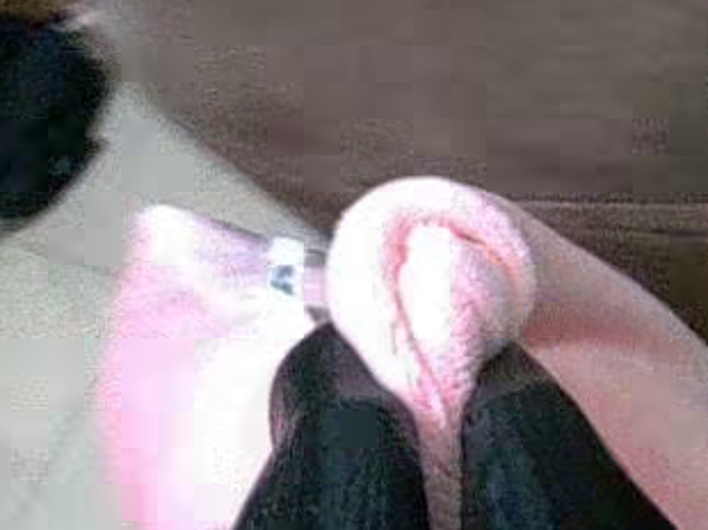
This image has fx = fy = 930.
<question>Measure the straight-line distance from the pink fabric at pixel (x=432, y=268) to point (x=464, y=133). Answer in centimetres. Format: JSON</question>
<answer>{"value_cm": 11}</answer>
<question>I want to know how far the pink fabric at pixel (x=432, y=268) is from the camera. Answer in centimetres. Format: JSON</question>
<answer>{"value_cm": 8}</answer>
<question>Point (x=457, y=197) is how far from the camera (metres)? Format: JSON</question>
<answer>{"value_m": 0.09}</answer>
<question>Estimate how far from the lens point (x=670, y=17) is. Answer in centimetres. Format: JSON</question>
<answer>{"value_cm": 14}</answer>
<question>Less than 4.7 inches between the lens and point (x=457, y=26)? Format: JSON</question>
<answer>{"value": false}</answer>
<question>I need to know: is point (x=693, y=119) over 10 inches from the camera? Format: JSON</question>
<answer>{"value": false}</answer>
